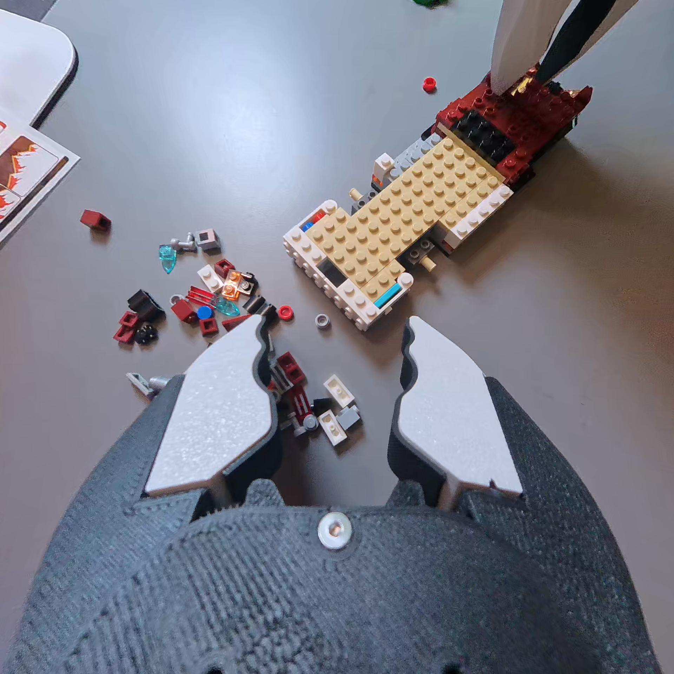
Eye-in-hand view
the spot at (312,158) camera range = 177 millimeters
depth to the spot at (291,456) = 145 millimeters
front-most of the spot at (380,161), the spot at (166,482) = The spot at (166,482)
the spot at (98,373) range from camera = 153 millimeters
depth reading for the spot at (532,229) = 167 millimeters
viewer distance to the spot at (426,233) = 160 millimeters
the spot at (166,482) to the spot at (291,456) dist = 91 millimeters
